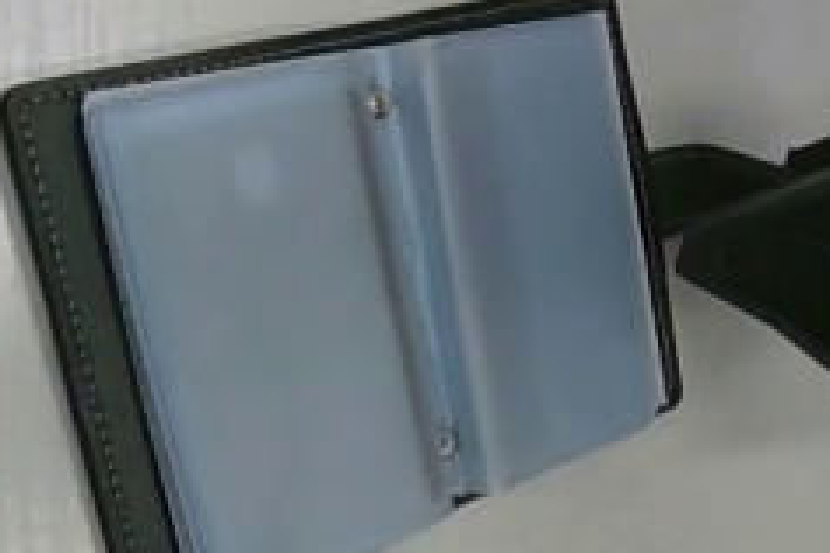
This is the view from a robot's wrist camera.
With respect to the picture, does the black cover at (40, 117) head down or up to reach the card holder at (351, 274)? Down
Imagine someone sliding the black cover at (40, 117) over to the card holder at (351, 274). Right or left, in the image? Right
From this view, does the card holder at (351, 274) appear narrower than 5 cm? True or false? False
